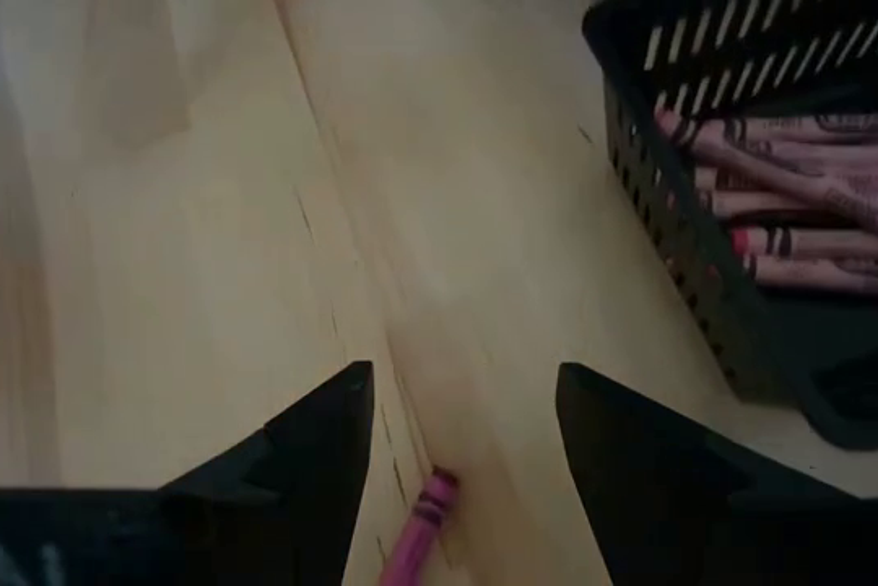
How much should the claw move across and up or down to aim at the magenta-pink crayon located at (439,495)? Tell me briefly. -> About 6 millimeters left and 44 millimeters down.
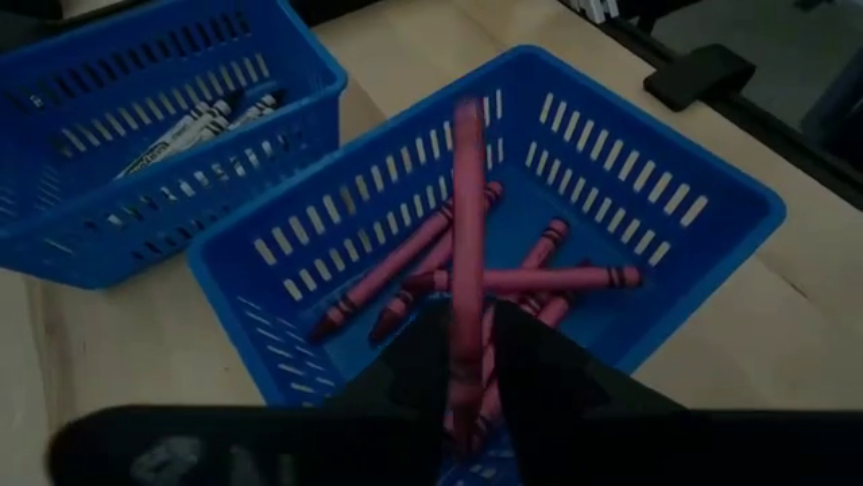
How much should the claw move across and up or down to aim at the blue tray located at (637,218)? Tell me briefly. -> About 70 millimeters right and 7 millimeters up.
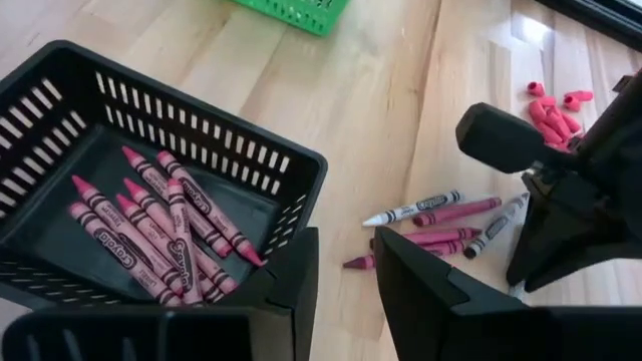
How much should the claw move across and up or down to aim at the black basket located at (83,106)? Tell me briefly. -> About 147 millimeters left and 31 millimeters up.
